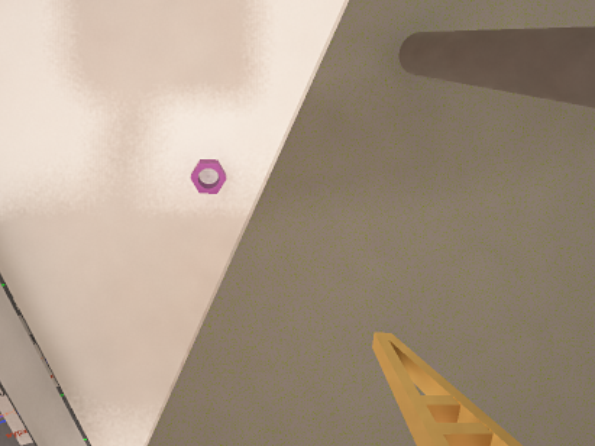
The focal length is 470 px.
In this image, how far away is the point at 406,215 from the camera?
1188 mm

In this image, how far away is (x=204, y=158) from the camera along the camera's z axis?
0.628 feet

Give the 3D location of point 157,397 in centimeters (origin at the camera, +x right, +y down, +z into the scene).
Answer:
(-7.0, 8.6, 23.2)

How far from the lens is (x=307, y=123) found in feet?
3.49

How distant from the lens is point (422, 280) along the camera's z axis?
1.26m

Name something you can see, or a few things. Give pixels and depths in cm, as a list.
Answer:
- nut [203,186]: 19.1 cm

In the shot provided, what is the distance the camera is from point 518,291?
132.4cm

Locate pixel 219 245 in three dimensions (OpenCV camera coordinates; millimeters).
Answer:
(-35, 10, 207)

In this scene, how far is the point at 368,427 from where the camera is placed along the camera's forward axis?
142.4 centimetres

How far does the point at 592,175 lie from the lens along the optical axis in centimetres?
122.8

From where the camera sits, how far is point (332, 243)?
1.19 meters
